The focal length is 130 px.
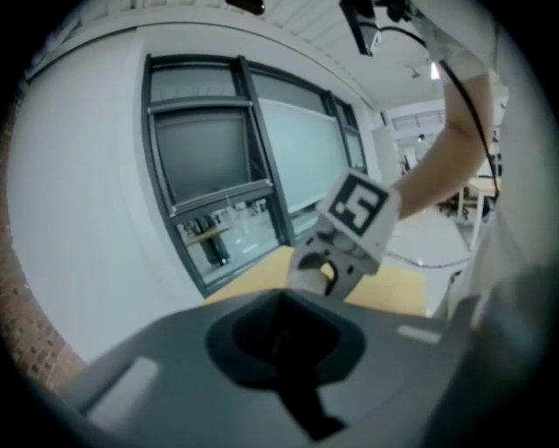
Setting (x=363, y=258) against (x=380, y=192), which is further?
(x=363, y=258)

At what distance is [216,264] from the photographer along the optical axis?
6.121 ft

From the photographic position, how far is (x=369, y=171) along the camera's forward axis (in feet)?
8.092

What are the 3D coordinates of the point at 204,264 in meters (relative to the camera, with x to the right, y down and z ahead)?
(-1.241, 0.677, 1.926)

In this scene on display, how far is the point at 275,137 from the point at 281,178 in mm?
428

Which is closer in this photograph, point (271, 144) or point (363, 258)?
point (363, 258)

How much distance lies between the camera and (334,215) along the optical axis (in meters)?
0.146

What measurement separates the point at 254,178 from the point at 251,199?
35.1 cm

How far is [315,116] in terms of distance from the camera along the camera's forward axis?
1537mm

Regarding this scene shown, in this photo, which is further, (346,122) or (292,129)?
(346,122)

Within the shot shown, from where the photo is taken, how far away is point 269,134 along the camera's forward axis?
1.162 meters

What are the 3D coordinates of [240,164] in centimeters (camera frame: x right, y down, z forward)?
(-39.9, -58.0, 121.5)

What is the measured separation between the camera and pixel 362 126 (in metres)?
2.187

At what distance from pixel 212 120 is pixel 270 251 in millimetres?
1414

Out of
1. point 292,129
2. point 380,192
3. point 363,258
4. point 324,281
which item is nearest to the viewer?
point 380,192

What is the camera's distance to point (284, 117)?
1.245 meters

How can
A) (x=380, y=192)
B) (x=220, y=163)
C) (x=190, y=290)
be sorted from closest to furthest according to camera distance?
(x=380, y=192), (x=190, y=290), (x=220, y=163)

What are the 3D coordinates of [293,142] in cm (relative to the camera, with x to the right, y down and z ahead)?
(13.6, -90.9, 133.7)

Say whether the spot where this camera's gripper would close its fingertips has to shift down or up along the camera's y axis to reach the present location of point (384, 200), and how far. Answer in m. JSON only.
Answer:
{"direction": "up", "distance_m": 0.075}

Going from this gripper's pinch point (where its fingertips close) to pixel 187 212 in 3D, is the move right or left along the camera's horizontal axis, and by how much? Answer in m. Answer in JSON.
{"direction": "left", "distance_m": 0.645}

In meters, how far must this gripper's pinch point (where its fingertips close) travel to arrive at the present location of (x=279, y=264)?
0.461

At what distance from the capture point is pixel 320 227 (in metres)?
0.168

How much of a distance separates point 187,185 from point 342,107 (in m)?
3.188

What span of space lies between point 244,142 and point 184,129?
1.864 ft

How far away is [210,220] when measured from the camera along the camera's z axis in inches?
79.21

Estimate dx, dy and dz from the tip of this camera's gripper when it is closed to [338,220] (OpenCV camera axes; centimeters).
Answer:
(5.7, -5.6, 3.2)

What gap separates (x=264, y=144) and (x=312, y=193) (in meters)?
0.804
